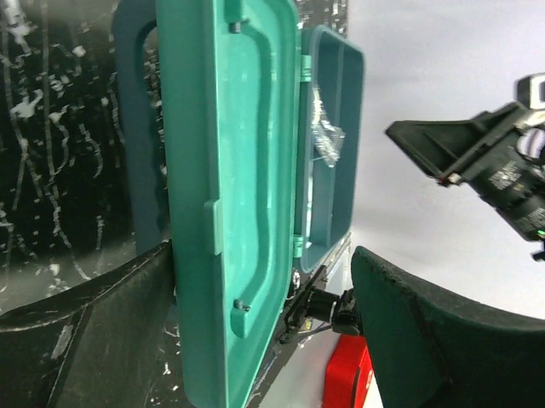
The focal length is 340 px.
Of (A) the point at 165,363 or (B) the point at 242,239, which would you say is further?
(A) the point at 165,363

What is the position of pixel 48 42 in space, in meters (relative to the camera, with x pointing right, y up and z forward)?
(-0.138, 0.103, 0.208)

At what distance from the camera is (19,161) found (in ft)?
0.67

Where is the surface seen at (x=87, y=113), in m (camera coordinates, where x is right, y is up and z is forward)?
(-0.128, 0.067, 0.237)

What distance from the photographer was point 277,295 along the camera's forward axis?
24.1 cm

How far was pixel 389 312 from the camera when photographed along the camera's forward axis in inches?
3.87

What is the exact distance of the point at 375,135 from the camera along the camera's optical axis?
78.1cm

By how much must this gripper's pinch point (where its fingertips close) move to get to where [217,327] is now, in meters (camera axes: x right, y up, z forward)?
(-0.019, -0.032, -0.010)

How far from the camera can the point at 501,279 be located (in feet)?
2.54

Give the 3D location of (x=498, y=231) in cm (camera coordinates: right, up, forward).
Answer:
(51.8, -5.7, 73.7)

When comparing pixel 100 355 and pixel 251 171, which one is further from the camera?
pixel 251 171

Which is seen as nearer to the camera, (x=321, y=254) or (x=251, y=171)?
(x=251, y=171)

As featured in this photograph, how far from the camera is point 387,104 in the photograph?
29.22 inches

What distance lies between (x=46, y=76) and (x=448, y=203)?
0.79 m

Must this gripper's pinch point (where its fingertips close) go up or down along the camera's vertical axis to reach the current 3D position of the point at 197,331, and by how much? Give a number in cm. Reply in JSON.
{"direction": "down", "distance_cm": 3.4}

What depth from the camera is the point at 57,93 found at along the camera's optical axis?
0.22m

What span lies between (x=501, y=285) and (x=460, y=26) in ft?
1.91

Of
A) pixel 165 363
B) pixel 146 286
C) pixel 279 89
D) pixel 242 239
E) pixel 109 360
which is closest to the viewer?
pixel 109 360

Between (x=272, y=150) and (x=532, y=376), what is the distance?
19.6 cm

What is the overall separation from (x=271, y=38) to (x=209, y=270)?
0.483 feet

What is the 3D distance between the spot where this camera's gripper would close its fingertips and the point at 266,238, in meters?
0.09

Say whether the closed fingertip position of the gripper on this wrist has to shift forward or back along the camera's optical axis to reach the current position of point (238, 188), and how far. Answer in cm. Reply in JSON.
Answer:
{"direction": "forward", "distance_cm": 4.6}

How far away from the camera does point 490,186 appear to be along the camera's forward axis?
35.4cm

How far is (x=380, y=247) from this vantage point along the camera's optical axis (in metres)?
0.90

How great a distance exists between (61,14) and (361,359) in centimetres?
101.5

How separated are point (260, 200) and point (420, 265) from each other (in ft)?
2.51

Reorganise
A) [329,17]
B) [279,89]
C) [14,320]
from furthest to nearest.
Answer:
[329,17] > [279,89] > [14,320]
